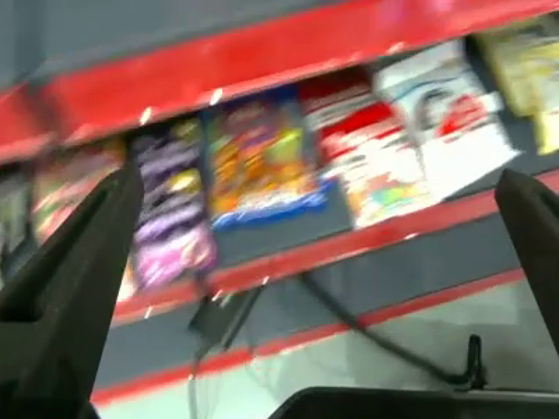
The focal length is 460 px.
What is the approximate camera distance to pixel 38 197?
71.8cm

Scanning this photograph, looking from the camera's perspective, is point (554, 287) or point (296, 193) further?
point (296, 193)

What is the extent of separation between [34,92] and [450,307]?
3.292 ft

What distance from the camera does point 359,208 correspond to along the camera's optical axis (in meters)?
0.653

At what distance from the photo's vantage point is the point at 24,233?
716 mm

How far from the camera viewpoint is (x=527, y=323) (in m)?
1.041

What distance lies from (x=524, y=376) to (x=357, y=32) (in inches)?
39.30

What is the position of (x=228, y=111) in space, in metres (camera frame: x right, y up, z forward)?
(-0.080, 0.153, 0.713)

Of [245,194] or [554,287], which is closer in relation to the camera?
[554,287]

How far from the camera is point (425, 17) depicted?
29.8cm

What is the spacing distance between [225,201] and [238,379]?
547mm

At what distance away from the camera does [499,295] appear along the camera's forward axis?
3.488 feet

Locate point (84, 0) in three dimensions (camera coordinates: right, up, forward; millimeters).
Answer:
(-132, 142, 308)

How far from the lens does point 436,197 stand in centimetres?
65.6

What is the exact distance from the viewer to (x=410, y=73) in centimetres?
68.1

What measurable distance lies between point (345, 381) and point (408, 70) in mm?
687

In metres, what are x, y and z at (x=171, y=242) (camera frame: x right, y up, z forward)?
(-0.155, -0.048, 0.658)

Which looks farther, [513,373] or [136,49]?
[513,373]

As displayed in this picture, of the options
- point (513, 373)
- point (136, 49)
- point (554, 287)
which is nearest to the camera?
point (554, 287)

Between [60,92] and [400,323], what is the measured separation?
939 mm

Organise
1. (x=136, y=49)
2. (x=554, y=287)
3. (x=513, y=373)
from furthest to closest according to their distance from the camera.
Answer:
(x=513, y=373) > (x=136, y=49) > (x=554, y=287)

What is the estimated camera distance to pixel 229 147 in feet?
2.256

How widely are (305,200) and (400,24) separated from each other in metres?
0.370
